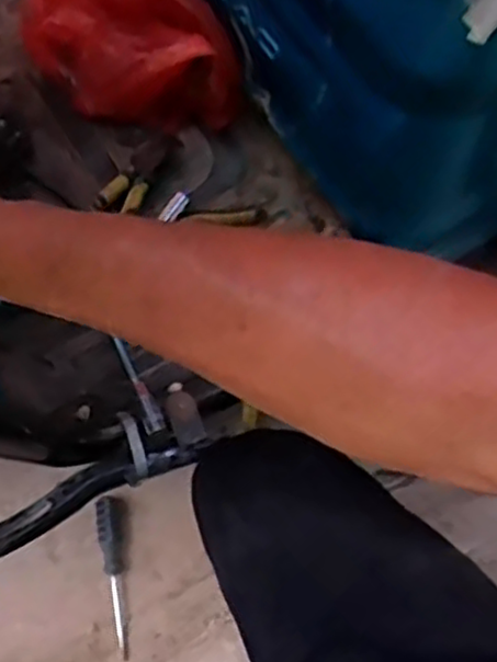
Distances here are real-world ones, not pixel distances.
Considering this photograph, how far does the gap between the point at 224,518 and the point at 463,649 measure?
0.780 feet

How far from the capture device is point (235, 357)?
319 millimetres

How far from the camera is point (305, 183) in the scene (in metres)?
0.840

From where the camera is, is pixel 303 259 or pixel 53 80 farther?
pixel 53 80

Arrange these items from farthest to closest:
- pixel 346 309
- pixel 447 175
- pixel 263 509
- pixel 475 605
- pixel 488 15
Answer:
pixel 447 175 → pixel 263 509 → pixel 475 605 → pixel 488 15 → pixel 346 309

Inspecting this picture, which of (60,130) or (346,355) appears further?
(60,130)

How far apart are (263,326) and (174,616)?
2.308ft

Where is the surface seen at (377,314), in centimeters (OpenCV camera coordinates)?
(4.7, -0.6, 28.8)

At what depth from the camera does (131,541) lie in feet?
3.103

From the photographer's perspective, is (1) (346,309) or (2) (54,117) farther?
(2) (54,117)

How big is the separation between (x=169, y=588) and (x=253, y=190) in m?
0.480

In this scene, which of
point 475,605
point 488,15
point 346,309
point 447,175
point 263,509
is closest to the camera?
point 346,309

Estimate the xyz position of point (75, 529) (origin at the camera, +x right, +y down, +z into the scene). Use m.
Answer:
(-0.214, 0.246, 0.933)

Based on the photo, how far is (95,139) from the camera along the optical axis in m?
0.854

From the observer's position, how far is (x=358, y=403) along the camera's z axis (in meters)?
0.299

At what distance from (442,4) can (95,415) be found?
1.426ft

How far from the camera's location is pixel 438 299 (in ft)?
0.951

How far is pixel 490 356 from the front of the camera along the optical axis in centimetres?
27.8

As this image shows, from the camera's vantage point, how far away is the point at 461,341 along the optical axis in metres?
0.281

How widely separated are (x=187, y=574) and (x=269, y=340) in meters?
0.687

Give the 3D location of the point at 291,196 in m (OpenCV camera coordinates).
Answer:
(0.044, -0.141, 0.828)

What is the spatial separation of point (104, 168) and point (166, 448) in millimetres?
322

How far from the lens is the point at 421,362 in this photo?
11.16 inches
